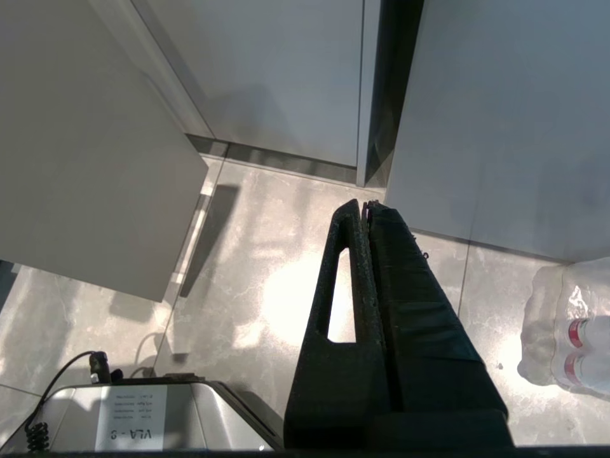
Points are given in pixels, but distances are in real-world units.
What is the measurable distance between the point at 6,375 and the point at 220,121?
2.201ft

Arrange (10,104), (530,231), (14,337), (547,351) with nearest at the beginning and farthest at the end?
(10,104) < (530,231) < (547,351) < (14,337)

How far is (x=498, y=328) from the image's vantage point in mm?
775

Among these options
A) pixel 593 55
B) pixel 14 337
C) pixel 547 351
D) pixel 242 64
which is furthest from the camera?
pixel 14 337

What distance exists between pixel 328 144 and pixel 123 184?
35.2 centimetres

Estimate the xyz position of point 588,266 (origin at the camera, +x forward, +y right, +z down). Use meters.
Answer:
(0.721, 0.529, 0.071)

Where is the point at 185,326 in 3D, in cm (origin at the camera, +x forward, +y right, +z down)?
(84.2, -24.2, 19.8)

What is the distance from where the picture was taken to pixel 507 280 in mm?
794

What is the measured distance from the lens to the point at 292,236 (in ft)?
2.852

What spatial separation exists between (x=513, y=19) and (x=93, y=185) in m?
0.506

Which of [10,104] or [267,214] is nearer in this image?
[10,104]

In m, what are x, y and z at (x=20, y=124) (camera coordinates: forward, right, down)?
(0.424, -0.286, -0.104)

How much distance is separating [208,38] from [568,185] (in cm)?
52.2

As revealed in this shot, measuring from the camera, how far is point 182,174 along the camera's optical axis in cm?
77.6

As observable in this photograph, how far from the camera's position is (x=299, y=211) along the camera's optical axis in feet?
2.894

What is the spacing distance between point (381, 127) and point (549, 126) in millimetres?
310

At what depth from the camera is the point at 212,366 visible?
0.814 meters

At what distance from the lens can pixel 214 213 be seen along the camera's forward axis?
90.4 centimetres

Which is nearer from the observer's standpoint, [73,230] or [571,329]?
[73,230]

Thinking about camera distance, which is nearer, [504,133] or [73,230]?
[504,133]

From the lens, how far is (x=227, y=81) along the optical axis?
64.9 cm

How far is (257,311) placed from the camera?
835 mm

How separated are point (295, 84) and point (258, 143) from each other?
0.232 meters
